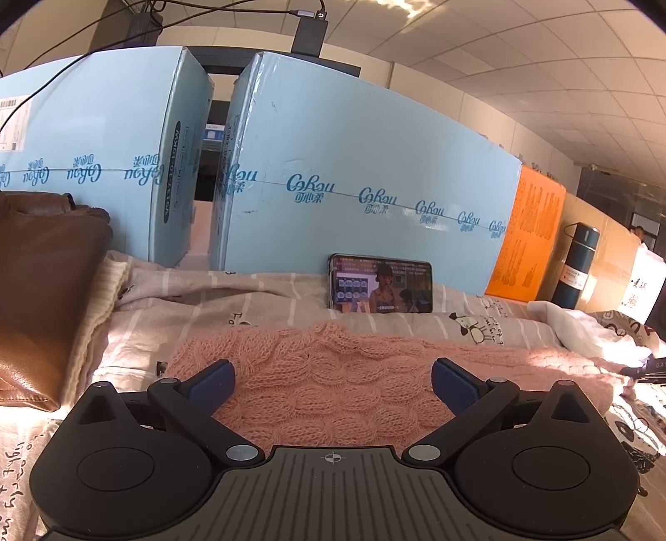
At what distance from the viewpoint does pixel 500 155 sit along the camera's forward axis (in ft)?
1.410

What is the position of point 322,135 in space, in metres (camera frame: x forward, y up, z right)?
(0.307, 0.163, -0.013)

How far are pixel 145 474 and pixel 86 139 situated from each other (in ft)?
1.185

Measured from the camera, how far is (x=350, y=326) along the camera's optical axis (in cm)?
32.3

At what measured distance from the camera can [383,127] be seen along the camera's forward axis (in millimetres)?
331

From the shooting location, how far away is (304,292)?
352 millimetres

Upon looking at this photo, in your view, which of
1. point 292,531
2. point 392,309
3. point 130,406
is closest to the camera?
point 292,531

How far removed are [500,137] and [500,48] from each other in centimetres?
217.8

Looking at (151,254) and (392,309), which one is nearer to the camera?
(151,254)

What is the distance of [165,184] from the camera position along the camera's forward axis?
0.979ft

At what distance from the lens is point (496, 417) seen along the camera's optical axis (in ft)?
0.229

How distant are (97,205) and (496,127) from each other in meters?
5.297

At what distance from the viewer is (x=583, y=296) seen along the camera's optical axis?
2.142 ft

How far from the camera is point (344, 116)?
0.307m

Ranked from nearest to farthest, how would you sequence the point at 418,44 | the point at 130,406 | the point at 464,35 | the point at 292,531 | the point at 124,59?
the point at 292,531, the point at 130,406, the point at 124,59, the point at 464,35, the point at 418,44

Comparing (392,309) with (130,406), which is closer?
(130,406)

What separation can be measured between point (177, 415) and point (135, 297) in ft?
0.720

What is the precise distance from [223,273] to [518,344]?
1.241 ft

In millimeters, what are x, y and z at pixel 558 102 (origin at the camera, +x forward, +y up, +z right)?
(2647, 2333, 2842)

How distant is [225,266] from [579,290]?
723 mm

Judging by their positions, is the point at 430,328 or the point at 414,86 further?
the point at 414,86

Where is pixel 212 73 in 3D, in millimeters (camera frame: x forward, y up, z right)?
(328, 292, -167)

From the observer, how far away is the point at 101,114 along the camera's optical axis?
226 mm
